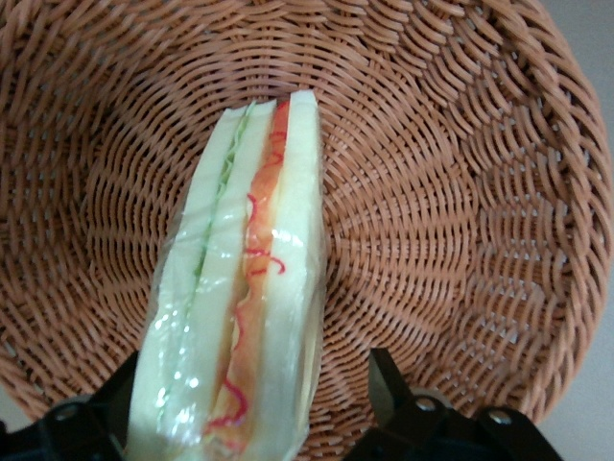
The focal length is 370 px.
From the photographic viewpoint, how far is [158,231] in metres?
0.21

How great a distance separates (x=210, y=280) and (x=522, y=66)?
14.0cm

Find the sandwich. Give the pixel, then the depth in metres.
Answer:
(254, 250), 0.126 metres

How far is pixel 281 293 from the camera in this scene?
0.12 m

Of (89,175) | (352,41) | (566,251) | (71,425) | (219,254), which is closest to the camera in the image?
(71,425)

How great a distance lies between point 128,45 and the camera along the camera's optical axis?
177 millimetres

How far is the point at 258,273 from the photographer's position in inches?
4.80

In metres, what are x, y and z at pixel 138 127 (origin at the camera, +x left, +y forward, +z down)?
(0.091, 0.198, -0.058)

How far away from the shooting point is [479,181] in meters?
0.18

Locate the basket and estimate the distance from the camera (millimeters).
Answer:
(441, 192), 189 millimeters

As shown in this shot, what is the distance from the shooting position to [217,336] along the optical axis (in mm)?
113

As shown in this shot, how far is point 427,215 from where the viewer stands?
0.19m

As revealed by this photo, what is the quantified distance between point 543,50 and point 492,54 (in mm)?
18

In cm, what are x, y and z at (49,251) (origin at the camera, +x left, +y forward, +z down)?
(14.2, 20.1, 0.9)

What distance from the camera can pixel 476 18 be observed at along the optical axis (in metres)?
0.14

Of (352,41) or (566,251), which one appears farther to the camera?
(352,41)

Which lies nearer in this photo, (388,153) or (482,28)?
(482,28)

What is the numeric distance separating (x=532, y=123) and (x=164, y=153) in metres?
0.18

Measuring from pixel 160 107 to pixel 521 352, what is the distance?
215 mm
